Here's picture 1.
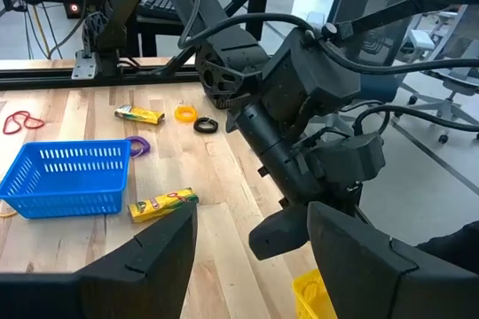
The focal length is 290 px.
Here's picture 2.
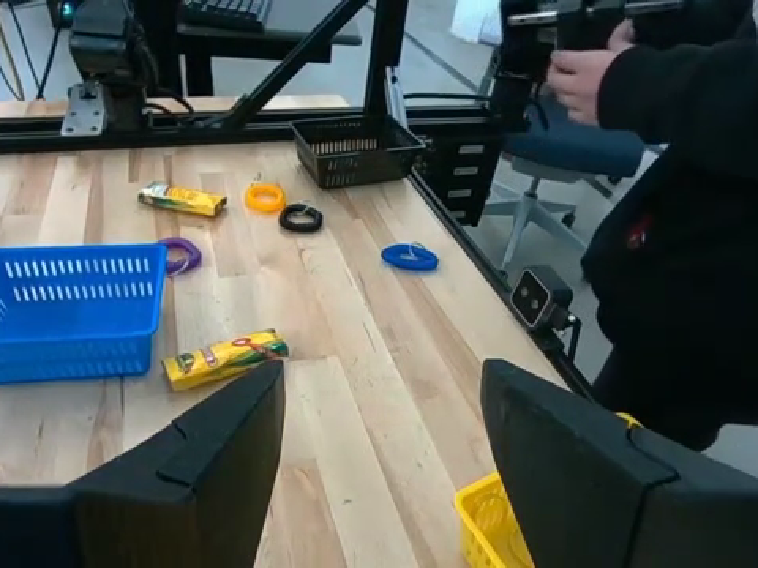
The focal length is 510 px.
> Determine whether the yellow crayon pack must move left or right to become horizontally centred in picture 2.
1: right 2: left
1
